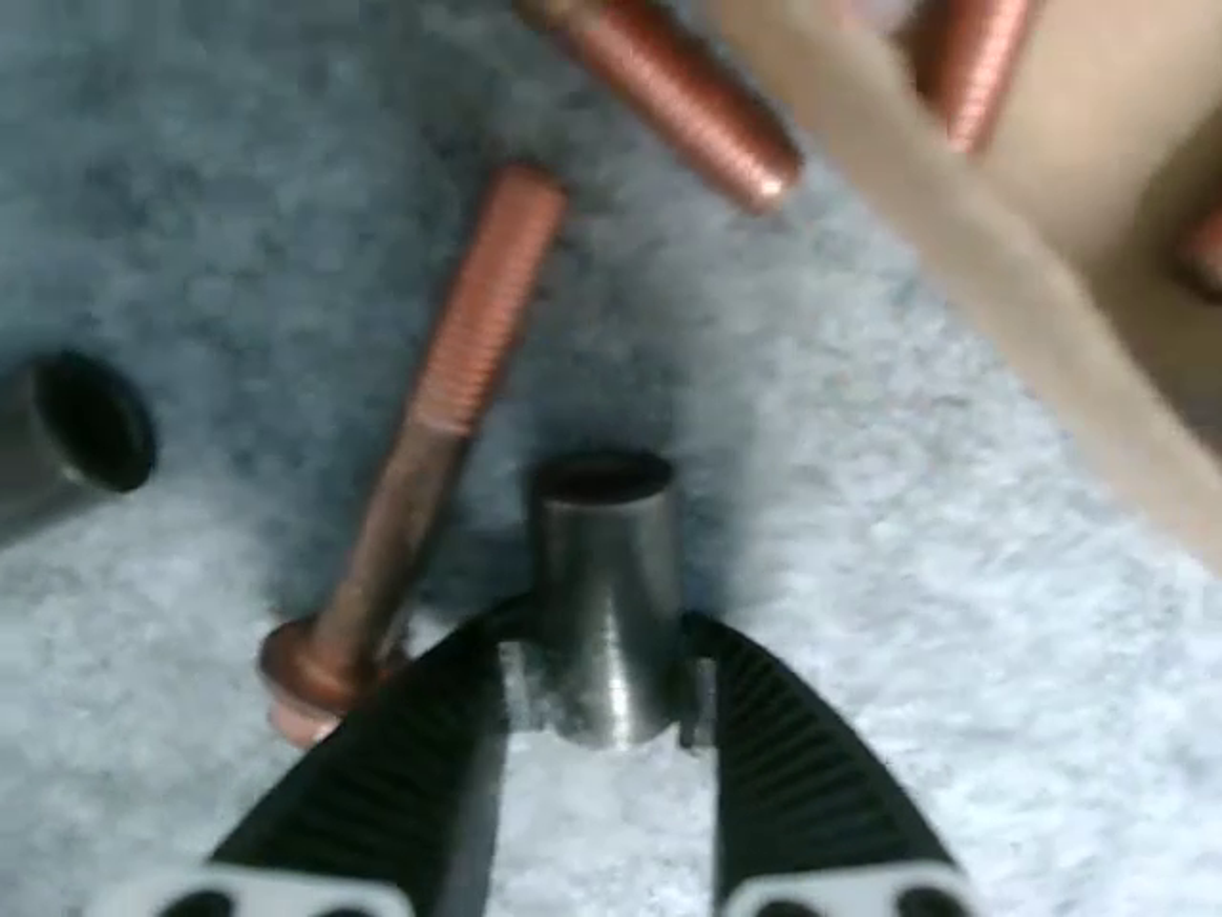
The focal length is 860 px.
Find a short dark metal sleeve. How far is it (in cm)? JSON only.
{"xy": [608, 562], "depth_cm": 9.7}
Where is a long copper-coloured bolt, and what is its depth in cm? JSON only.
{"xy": [430, 440], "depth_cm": 10.2}
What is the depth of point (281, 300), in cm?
10.3
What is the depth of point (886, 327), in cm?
10.4
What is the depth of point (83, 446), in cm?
9.7
